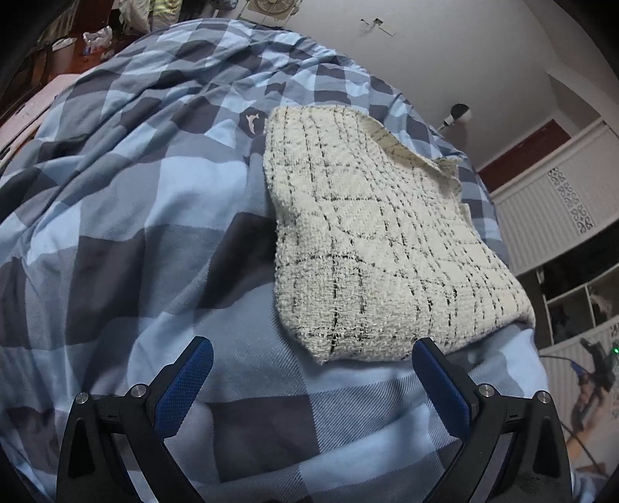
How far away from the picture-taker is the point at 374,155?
265 mm

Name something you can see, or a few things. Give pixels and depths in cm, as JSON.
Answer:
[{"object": "blue checked bedspread", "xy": [135, 216], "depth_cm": 13.6}, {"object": "cream knit cloth", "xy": [379, 240], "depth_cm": 15.9}]

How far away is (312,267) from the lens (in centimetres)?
13.4

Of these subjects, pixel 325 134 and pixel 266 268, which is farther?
pixel 325 134

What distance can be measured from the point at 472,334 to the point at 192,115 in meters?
0.41

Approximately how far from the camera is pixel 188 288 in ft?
0.46

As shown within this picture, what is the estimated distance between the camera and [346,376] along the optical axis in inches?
5.08

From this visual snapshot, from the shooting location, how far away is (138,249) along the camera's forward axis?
13.4cm

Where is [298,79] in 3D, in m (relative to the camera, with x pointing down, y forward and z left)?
(-0.419, 0.410, 0.034)

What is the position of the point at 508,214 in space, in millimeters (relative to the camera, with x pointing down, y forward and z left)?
(-497, 1635, -1811)

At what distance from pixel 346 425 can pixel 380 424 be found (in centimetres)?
2.1

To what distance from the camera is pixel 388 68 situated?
167.6cm

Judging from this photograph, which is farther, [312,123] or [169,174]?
[312,123]

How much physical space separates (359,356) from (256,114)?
378 millimetres

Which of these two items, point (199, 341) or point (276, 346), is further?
point (276, 346)

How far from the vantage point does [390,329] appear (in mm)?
126

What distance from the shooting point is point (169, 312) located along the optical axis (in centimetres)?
13.8

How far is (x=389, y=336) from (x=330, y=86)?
0.55 metres
